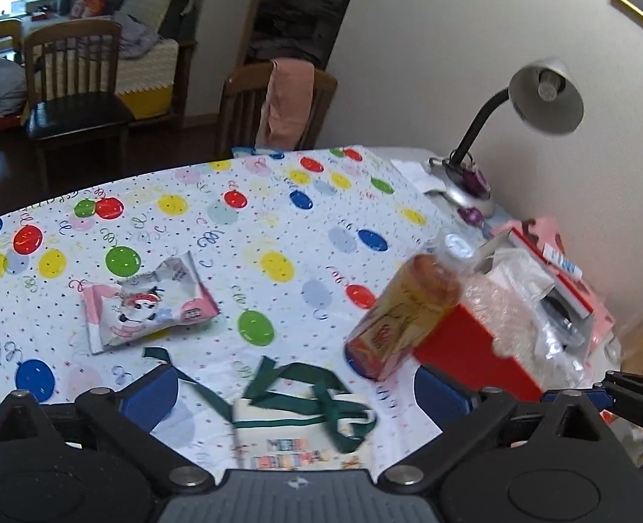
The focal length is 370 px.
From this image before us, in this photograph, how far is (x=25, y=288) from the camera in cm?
31.9

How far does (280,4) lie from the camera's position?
3.170 meters

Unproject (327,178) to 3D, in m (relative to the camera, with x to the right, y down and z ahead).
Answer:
(0.012, -0.151, 0.660)

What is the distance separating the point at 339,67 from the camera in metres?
1.136

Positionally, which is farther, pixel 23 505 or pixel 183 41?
pixel 183 41

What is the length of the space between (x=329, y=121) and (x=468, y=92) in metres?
0.536

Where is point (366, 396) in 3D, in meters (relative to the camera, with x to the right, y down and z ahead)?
(0.051, 0.146, 0.380)

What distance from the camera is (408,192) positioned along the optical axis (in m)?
0.729

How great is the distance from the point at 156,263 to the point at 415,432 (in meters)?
0.357

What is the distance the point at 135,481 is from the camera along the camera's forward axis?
0.051m

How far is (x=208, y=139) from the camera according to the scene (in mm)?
2012

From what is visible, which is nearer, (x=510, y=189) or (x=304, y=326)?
(x=304, y=326)

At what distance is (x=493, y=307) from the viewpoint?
1.279 feet

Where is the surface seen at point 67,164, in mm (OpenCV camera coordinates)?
(-1246, -503, 1461)

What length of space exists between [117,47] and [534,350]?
1.766 metres

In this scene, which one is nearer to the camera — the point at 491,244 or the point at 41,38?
the point at 491,244

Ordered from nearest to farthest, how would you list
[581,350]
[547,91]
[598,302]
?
[581,350], [547,91], [598,302]

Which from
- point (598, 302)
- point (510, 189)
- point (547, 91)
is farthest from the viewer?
point (510, 189)

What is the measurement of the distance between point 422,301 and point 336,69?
108.9 cm

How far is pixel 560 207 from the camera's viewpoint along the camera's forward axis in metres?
0.787

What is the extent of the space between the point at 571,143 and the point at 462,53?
1.220 feet

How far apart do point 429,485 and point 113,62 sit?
1.790 m

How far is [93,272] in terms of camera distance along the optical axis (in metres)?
0.369
